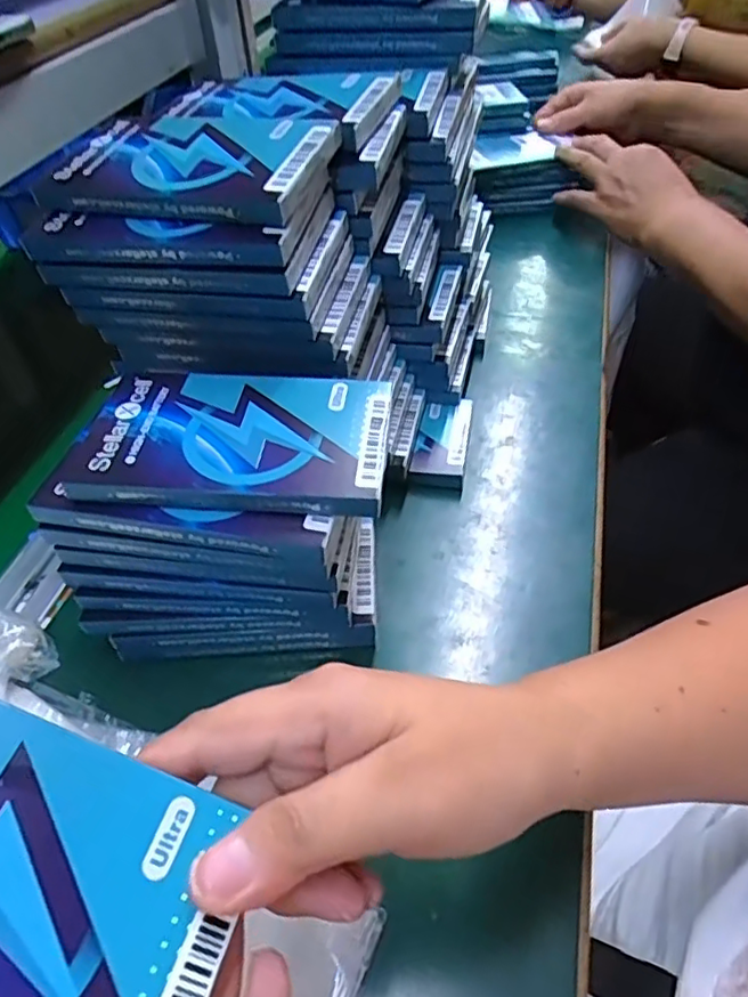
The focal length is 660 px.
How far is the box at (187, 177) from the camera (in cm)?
32.9
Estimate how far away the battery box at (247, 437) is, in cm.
30.0
